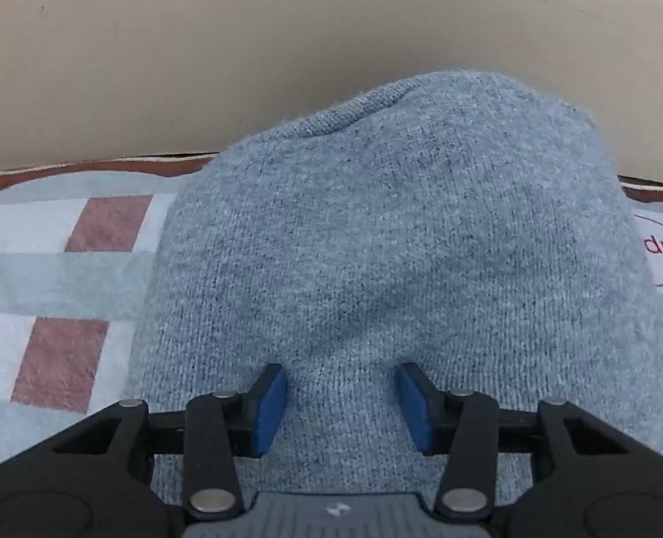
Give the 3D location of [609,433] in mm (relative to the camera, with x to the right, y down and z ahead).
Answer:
(64, 37, 77)

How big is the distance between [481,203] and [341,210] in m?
0.058

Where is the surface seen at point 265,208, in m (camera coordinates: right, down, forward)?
(-0.028, -0.026, 0.181)

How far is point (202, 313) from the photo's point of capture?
6.23 inches

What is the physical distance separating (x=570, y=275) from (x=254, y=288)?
5.01 inches

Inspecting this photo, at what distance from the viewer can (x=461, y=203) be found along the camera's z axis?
169 millimetres

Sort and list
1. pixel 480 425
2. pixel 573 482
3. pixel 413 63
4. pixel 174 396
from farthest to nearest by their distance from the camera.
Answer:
pixel 413 63
pixel 174 396
pixel 480 425
pixel 573 482

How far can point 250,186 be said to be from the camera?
7.39 inches

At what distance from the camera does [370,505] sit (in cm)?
6.1

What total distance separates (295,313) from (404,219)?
2.29 inches

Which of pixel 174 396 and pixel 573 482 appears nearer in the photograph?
pixel 573 482

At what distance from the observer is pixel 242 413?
4.20 inches

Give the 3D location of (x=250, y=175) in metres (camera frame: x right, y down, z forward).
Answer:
(-0.037, -0.043, 0.191)

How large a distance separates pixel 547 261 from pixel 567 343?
34mm

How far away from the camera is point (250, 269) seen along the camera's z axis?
0.167 m

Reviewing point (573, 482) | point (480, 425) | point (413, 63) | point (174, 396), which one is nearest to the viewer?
point (573, 482)

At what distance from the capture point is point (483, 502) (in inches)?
2.36

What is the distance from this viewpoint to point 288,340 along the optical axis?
0.520 ft

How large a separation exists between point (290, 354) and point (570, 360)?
0.107 meters

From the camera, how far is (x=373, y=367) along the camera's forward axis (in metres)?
0.154

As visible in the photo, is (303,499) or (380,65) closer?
(303,499)

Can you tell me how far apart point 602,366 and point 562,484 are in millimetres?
101

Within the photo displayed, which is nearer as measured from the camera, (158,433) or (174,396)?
(158,433)
